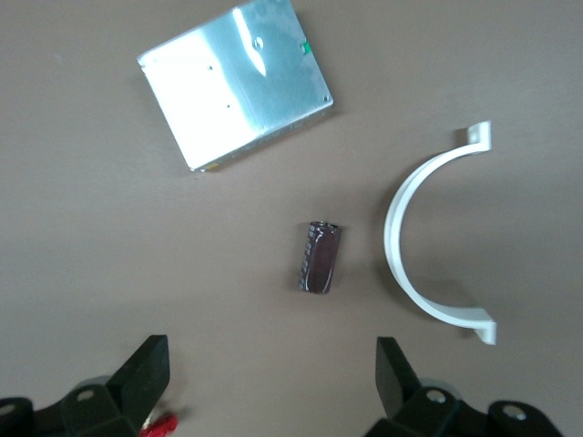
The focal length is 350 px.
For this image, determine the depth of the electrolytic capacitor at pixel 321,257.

It's about 12.5 inches away.

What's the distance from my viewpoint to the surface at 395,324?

About 13.6 inches from the camera.

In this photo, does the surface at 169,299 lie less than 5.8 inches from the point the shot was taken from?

nope

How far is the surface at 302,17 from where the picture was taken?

The surface at 302,17 sits about 12.3 inches away.

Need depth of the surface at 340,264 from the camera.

Roughly 13.3 inches.

